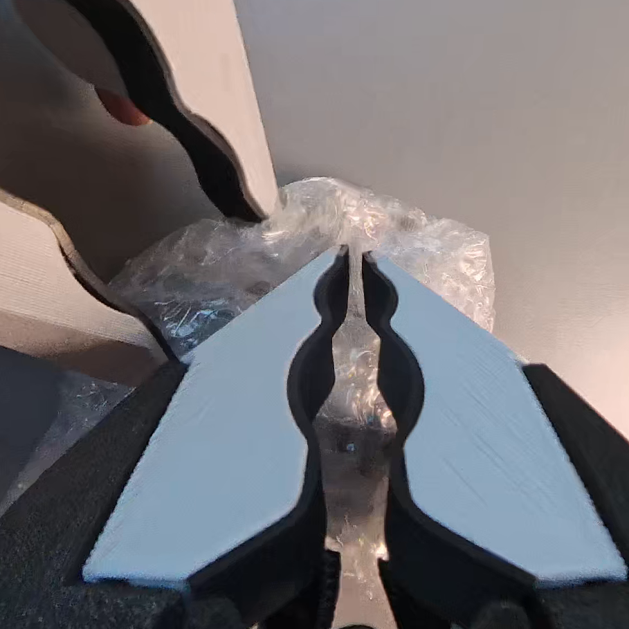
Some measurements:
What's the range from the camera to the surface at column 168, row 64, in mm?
99 mm

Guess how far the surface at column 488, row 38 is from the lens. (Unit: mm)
176 mm

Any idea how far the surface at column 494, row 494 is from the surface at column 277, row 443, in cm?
3.1 cm

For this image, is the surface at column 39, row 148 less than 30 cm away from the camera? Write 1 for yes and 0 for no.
1

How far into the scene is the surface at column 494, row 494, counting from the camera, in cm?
7.1 cm

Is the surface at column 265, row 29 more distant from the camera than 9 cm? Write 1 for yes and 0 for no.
1

